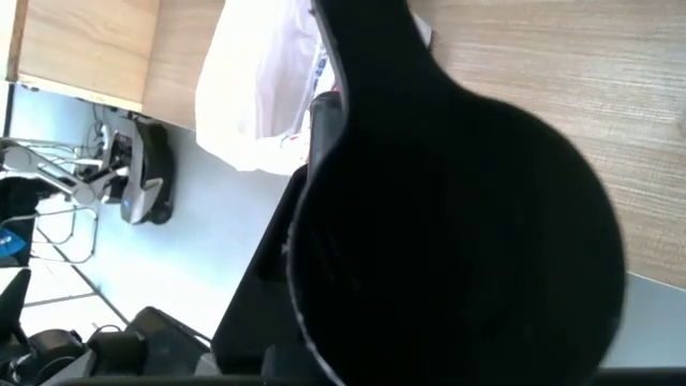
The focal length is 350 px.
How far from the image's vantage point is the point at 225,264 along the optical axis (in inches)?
67.97

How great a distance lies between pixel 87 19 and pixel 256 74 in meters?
0.497

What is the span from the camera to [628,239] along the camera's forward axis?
1.088 feet

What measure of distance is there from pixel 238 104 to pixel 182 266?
1608 mm

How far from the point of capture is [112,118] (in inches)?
82.51

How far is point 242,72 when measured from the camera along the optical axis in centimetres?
57.1

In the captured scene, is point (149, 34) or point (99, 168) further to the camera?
point (99, 168)

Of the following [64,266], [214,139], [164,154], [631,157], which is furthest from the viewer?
[64,266]

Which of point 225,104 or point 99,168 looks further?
point 99,168

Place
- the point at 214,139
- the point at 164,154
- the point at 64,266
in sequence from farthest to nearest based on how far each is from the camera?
1. the point at 64,266
2. the point at 164,154
3. the point at 214,139

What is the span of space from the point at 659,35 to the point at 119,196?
2.268 metres

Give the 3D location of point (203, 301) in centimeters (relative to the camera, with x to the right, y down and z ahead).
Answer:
(-71.2, 56.9, 179.1)

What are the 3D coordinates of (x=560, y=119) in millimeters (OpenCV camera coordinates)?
(235, -77, 375)

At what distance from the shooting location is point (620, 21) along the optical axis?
0.352m

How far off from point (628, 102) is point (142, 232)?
96.22 inches

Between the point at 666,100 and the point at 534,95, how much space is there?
0.366 ft

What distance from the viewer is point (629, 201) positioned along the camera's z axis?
13.24 inches

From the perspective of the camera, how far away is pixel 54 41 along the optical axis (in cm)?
74.9

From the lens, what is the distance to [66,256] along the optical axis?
2.753m

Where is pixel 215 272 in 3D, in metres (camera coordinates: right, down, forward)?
(-0.634, 0.412, 1.761)

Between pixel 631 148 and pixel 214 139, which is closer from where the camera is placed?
pixel 631 148

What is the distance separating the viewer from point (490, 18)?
1.390 feet

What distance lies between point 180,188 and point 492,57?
1.944m
